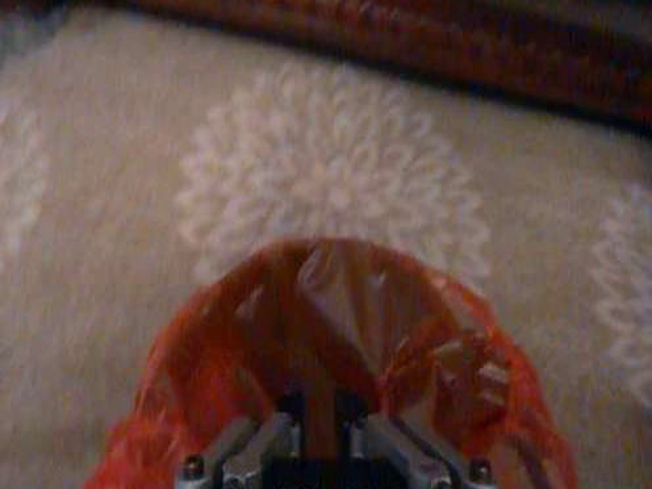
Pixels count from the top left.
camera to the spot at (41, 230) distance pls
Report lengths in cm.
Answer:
50.7cm.
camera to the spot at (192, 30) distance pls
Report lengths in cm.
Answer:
72.1cm.
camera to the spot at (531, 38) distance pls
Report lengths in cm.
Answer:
63.3cm.
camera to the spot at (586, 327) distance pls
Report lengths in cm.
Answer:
60.3cm.
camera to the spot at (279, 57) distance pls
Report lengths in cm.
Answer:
73.2cm.
